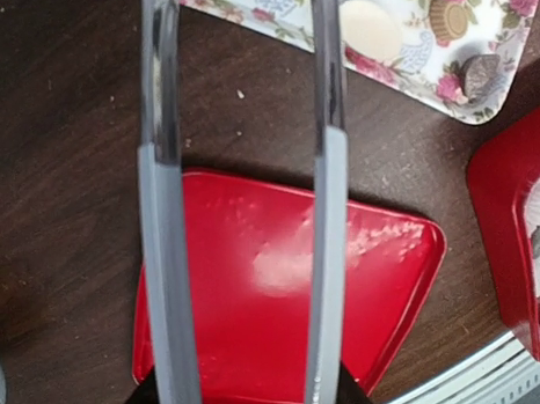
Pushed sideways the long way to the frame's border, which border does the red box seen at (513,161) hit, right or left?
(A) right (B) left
(B) left
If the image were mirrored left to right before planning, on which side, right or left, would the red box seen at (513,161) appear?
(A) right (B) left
(B) left
